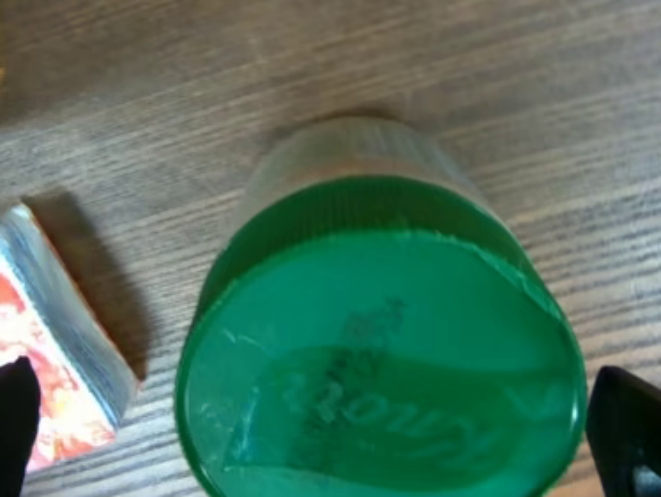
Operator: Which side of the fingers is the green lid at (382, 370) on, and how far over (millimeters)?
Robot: 11 millimeters right
